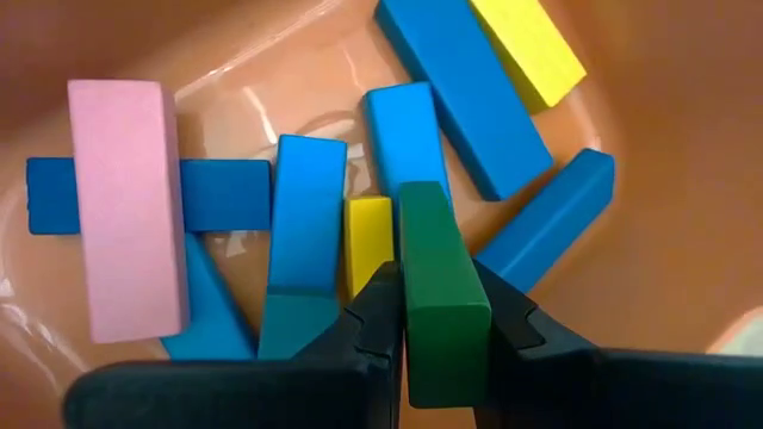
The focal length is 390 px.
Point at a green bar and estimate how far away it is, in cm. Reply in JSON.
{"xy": [441, 279], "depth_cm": 7.7}
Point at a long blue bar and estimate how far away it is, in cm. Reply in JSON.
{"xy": [459, 89], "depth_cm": 14.8}
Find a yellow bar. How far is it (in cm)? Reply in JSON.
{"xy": [527, 47], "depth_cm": 15.4}
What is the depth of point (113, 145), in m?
0.107
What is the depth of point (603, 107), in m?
0.173
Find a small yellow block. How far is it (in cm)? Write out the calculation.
Location: (368, 240)
Opposite edges: (344, 248), (392, 246)
Apparent size = sqrt((392 - 344)^2 + (248 - 246)^2) = 48 px
Physical size ≈ 1.6 cm
Distance = focal length * physical size / apparent size = 390 * 1.6 / 48 = 13.0 cm
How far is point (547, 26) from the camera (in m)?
0.155
